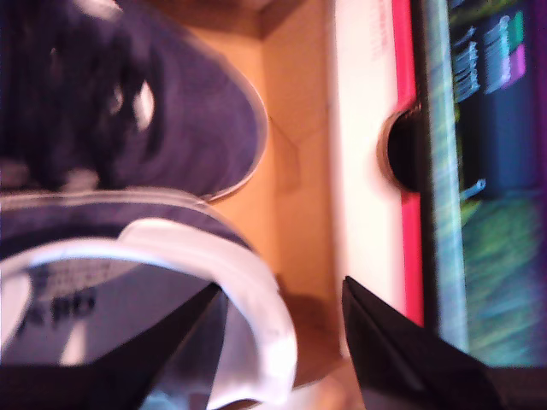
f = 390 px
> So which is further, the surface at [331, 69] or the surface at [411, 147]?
The surface at [331, 69]
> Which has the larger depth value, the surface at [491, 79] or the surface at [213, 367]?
The surface at [491, 79]
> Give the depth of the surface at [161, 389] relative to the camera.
3.1 inches
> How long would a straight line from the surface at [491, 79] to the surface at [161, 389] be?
6.2 inches
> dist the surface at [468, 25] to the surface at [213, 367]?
6.4 inches
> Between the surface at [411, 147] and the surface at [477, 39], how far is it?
1.9 inches
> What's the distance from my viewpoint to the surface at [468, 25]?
6.3 inches
